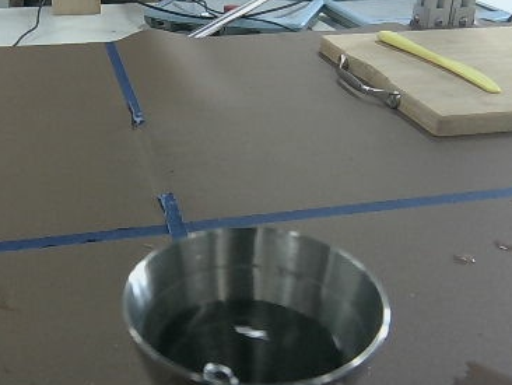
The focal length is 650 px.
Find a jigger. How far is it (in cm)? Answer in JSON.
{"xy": [256, 325], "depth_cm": 15.3}
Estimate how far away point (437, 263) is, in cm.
33.5
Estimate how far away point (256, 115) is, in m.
0.52
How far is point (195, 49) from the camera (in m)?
0.69
